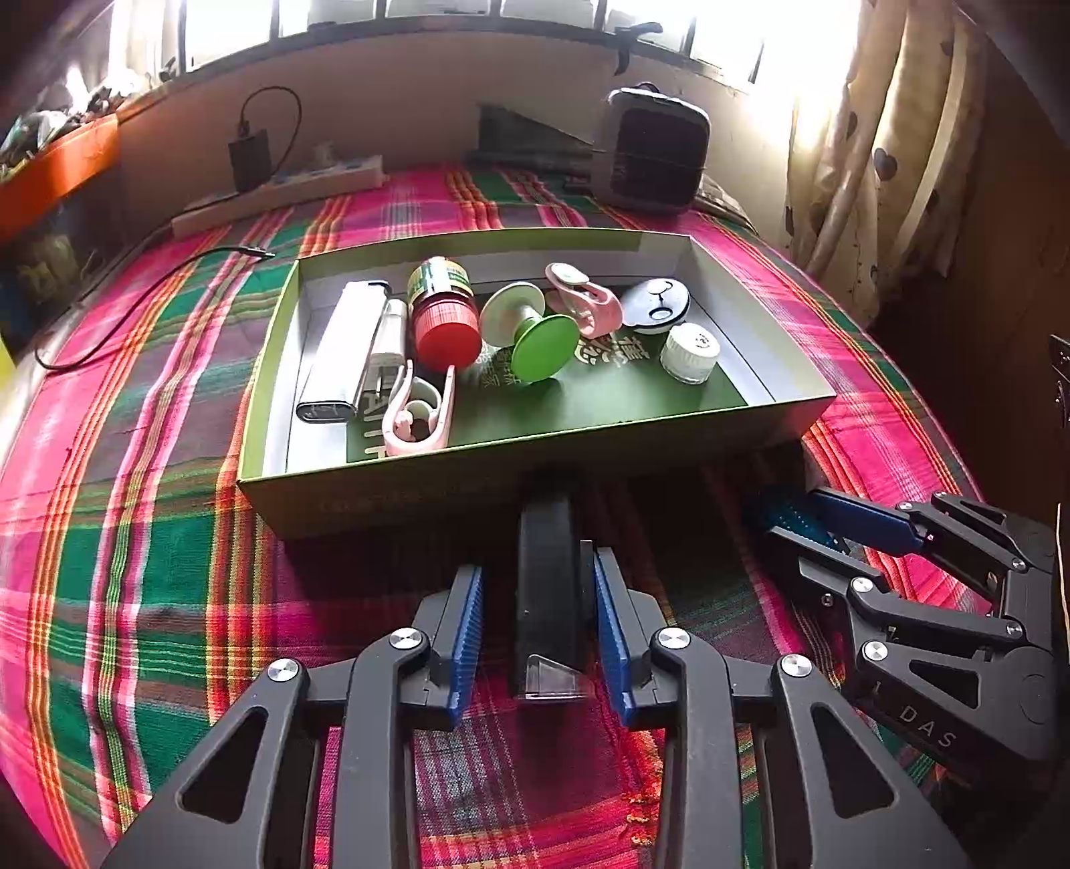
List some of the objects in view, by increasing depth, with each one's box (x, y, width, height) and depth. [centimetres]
- white rectangular device: [296, 281, 93, 142]; 12.6 cm
- pink plastic clip: [381, 360, 74, 97]; 14.8 cm
- red-capped bottle: [407, 257, 75, 115]; 15.8 cm
- green round plastic stand: [510, 315, 70, 67]; 16.5 cm
- green cardboard box: [238, 229, 597, 310]; 17.6 cm
- white bottle cap: [660, 322, 60, 62]; 18.1 cm
- pink plastic clip: [545, 263, 78, 76]; 19.0 cm
- white power strip: [171, 155, 215, 84]; 33.1 cm

